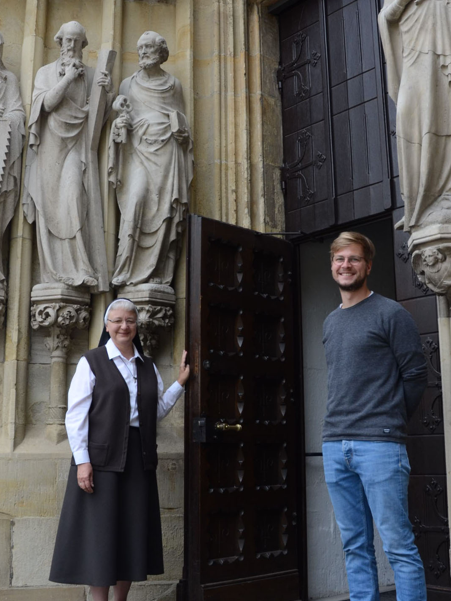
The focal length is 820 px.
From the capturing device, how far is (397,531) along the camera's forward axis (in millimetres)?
3421

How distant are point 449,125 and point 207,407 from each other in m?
2.13

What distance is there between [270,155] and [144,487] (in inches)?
109

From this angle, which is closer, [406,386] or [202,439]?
[406,386]

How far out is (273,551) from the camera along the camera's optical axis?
5237mm

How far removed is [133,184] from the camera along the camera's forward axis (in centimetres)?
567

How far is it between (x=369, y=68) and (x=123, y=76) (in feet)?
6.11

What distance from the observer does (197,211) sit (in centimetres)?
607

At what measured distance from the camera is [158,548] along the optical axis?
15.2 ft

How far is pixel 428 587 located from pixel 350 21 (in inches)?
148

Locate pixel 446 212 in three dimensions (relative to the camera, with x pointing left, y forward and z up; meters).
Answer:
(-1.11, 4.09, 0.44)

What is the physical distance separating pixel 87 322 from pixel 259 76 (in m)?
2.30

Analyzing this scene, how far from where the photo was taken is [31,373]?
5.56 meters

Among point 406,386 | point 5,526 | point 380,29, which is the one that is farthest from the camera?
point 5,526

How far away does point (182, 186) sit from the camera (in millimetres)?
5675

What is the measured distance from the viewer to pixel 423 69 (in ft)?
13.6

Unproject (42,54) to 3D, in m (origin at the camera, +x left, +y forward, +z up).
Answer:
(1.33, 5.98, 1.79)

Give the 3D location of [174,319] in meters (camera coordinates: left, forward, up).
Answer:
(0.36, 5.73, -0.13)

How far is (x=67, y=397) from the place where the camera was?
5.51 m

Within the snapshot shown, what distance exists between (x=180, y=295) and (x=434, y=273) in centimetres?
221

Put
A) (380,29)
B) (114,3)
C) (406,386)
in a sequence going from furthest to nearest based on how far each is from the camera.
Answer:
(114,3)
(380,29)
(406,386)

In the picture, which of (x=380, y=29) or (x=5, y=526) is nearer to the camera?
(x=380, y=29)

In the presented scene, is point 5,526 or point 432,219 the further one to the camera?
point 5,526
